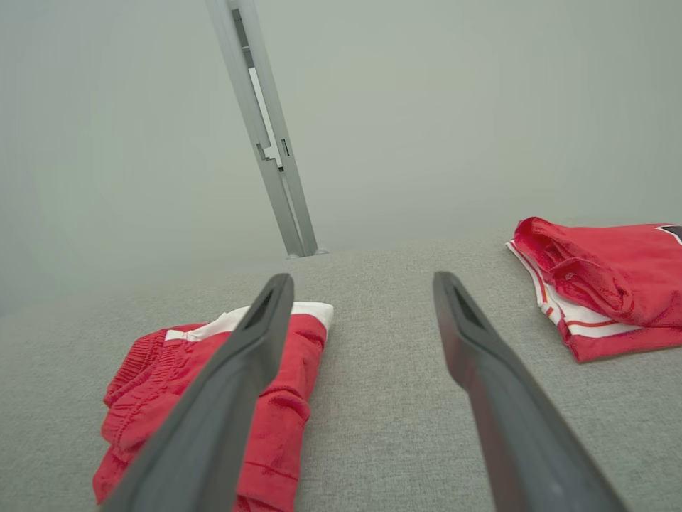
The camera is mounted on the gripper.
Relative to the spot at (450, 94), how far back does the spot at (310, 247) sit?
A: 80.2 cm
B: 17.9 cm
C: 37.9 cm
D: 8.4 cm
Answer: B
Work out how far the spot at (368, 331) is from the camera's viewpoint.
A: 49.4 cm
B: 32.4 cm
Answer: B
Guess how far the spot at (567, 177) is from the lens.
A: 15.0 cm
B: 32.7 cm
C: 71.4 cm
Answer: C
